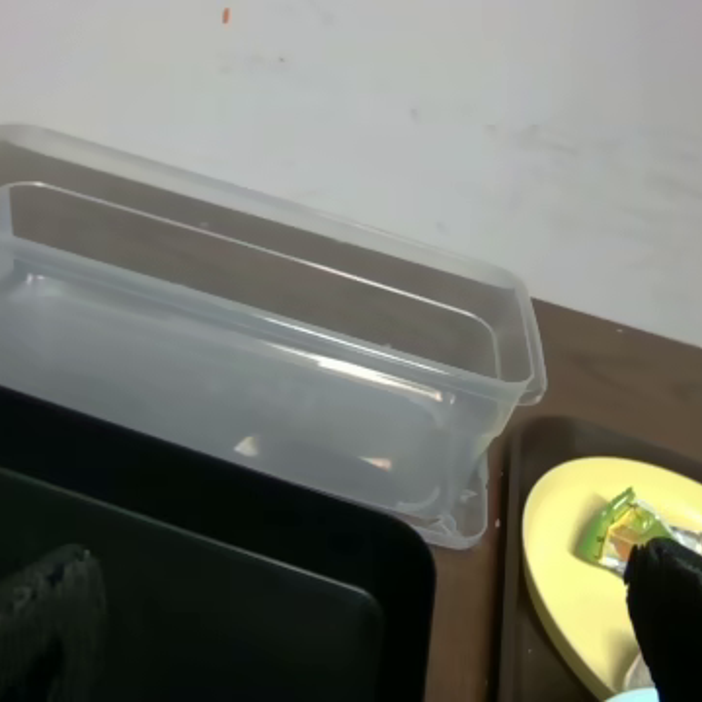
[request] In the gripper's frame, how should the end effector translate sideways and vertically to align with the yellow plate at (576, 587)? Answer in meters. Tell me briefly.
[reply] Go 0.108 m to the right and 0.173 m down.
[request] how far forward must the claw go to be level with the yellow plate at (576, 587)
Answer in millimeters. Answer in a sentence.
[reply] In the gripper's forward direction, the gap from the tips to the yellow plate at (576, 587) measures 162 mm.
